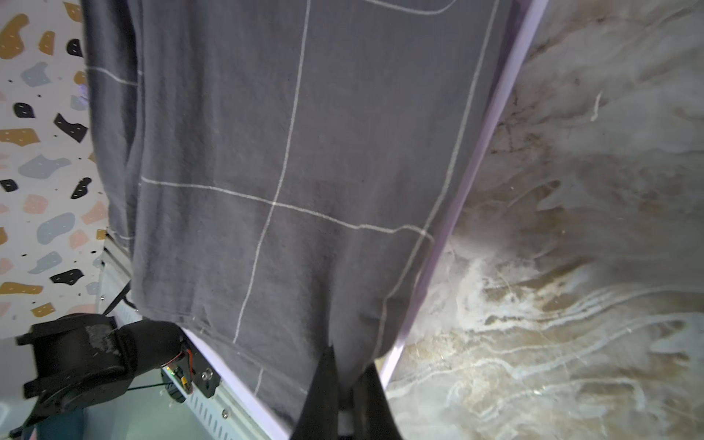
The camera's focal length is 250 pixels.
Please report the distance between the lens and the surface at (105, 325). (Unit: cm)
30.1 cm

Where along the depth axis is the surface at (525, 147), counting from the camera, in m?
0.174 m

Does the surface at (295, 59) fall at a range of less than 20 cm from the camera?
yes

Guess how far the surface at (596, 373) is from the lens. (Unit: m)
0.154 m

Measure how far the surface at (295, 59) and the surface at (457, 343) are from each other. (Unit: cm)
20.7 cm

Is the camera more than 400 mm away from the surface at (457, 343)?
no

